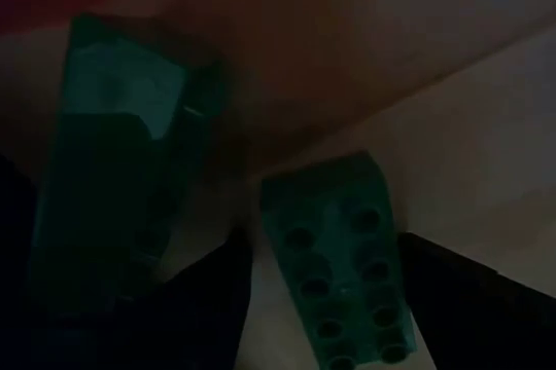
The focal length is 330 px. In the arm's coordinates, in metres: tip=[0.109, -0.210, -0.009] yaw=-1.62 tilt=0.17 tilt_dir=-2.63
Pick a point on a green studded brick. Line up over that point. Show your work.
Green studded brick: pixel (341, 258)
Going straight down, the gripper lands at: (327, 246)
Error right in the picture ≈ 0.000 m
Error up in the picture ≈ 0.009 m (measured parallel to the ground, though from here the point appears below the landing spot)
Picture right, in the arm's axes = (cos(yaw), sin(yaw)) = (cos(-1.62), sin(-1.62)) = (-0.049, -0.999)
Picture up, in the arm's axes = (-sin(yaw), cos(yaw)) = (0.999, -0.049)
Move = error right × picture right + error up × picture up = 0.000 × (-0.049, -0.999) + 0.009 × (0.999, -0.049) = (0.009, 0.000) m
Goal = tip + move = (0.109, -0.210) + (0.009, 0.000) = (0.118, -0.210) m
Distance to move = √(0.009² + 0.000²) = 0.009 m
Lined up to begin with (within 0.02 m)? 0.009 < 0.02, so yes
